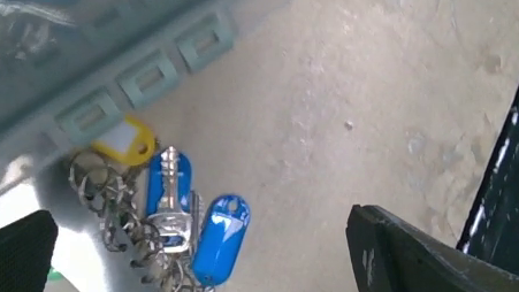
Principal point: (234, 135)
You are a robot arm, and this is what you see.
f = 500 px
- Give me the position of the blue key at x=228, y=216, taking the gripper's closed fingertip point as the reference, in mm along the camera axes (x right, y down, z forward).
= [5, 19, 114]
- Output the position of the yellow tag relative to the camera: x, y, z in mm, axes x right, y down, z forward.
= [-54, 4, 251]
